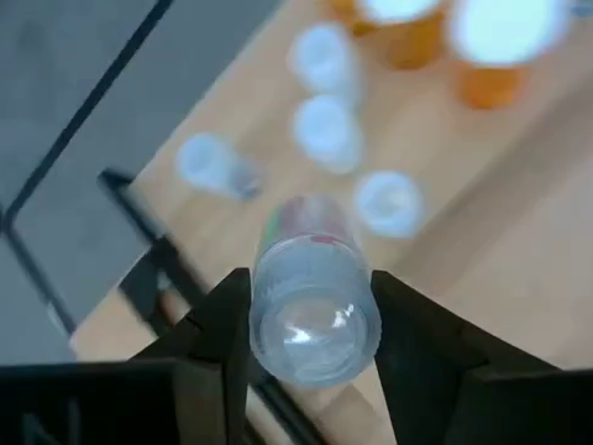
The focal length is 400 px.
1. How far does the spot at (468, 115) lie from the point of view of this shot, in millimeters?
256 millimeters.
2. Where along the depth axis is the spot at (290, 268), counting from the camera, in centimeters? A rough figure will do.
9 centimeters.
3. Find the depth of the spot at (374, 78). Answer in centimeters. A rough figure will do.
28 centimeters.
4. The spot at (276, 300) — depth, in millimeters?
88 millimeters.
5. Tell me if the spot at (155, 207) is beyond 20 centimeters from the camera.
Yep.
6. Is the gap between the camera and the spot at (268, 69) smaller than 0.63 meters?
Yep.
